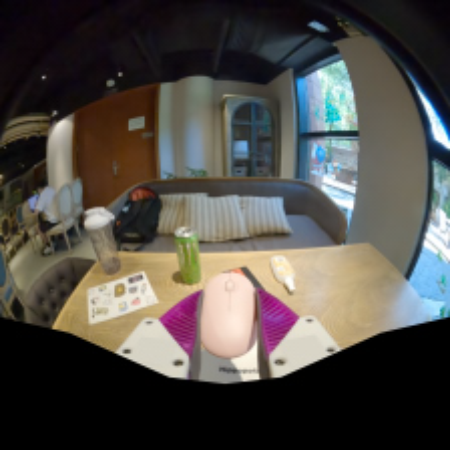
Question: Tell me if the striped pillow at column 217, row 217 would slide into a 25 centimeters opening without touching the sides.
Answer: no

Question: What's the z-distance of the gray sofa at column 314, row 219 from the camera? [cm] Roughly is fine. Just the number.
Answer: 131

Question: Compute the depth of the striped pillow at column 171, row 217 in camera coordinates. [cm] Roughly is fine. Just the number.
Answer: 130

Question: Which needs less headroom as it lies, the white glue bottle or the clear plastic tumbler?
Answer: white glue bottle

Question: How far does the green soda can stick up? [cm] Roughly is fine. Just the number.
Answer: 15

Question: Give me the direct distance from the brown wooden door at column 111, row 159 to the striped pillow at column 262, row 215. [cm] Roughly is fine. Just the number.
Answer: 292

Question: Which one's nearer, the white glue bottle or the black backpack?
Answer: white glue bottle

